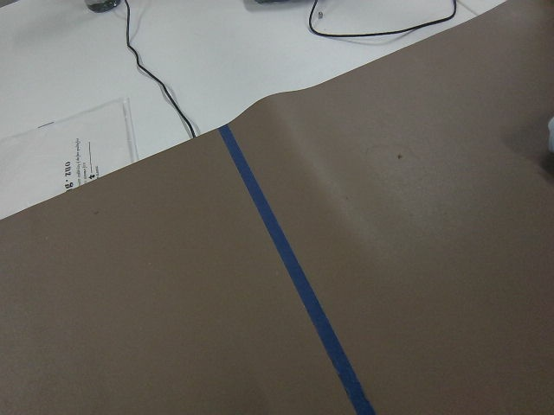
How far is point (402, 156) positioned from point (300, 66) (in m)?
0.299

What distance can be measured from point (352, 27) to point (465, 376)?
52.4cm

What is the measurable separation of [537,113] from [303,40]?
36.9cm

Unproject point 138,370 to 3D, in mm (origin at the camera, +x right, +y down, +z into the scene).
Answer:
(-95, 110, 275)

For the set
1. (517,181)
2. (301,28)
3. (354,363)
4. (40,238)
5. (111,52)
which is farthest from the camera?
(111,52)

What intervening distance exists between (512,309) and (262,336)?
0.163 m

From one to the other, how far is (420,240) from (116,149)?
1.373 feet

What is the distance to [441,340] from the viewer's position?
0.834 feet

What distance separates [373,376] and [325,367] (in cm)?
3.0

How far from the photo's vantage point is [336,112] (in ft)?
1.220

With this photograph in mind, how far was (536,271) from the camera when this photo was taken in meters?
0.267

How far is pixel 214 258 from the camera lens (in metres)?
0.312

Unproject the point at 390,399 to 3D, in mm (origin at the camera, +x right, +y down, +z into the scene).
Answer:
(68, 114, 241)

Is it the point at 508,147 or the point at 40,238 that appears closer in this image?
the point at 508,147

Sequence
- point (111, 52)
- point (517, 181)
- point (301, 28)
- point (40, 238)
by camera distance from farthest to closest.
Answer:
point (111, 52) → point (301, 28) → point (40, 238) → point (517, 181)

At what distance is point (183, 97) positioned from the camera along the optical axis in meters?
0.579

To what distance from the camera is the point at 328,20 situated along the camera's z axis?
2.046 ft

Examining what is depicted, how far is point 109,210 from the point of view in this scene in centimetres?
35.4

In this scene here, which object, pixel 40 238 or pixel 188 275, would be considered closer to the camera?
pixel 188 275

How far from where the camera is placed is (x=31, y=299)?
31.8 cm

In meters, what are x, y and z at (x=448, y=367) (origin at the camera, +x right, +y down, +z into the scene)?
(0.105, 0.096, 0.245)

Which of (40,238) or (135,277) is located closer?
(135,277)

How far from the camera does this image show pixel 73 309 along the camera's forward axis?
12.10 inches
